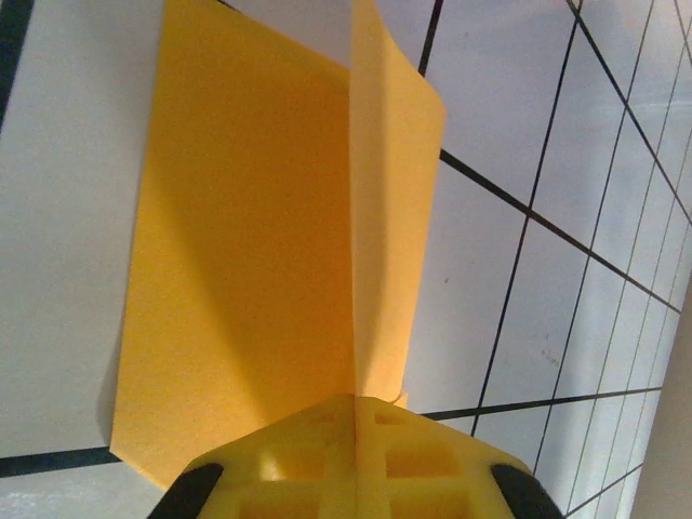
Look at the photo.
(1) Which is farther out, point <154, 214> or point <591, 156>?
Solution: point <591, 156>
(2) Which is farther out, point <296, 110> or point <92, 334>?
Solution: point <296, 110>
(3) Which is farther out, point <18, 378> or point <470, 375>?
Solution: point <470, 375>
(4) In three-dimensional space, how far apart are point <296, 110> and point <92, 334>? Measure in inches.
Solution: 2.8 in
(5) What distance is point <107, 269> from the camera at? Measure in inches.
Solution: 3.4 in
(6) Report the point-to-point distance between point <107, 269> and point <18, 378>. Measure in inches.
Solution: 1.0 in
(7) I want to know how far point <470, 375> is from point <591, 156>. Measure in inches.
Solution: 6.1 in
